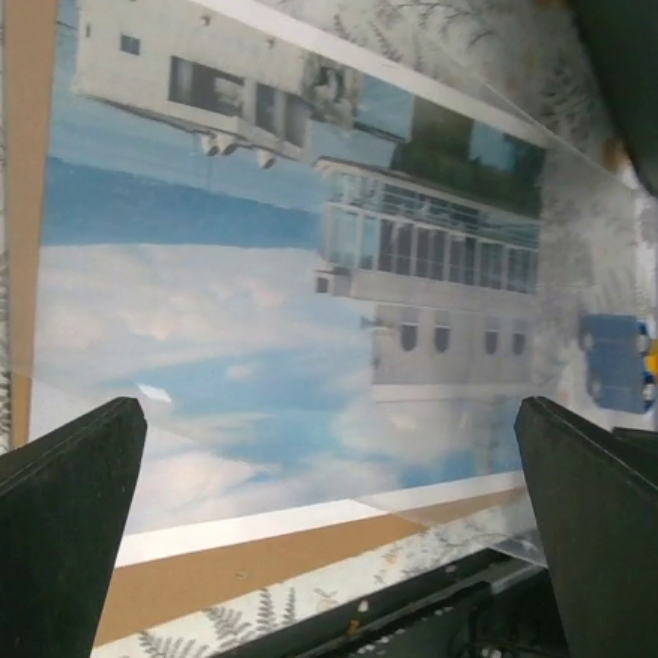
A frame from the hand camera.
Query: Going 10 cm along the direction the fingers point: short of the printed building located at (430, 254) still? (yes/no)
Result: yes
Query: In this wrist-cam shot, is the printed building located at (430, 254) on the left or the right side of the fingers?
Result: right
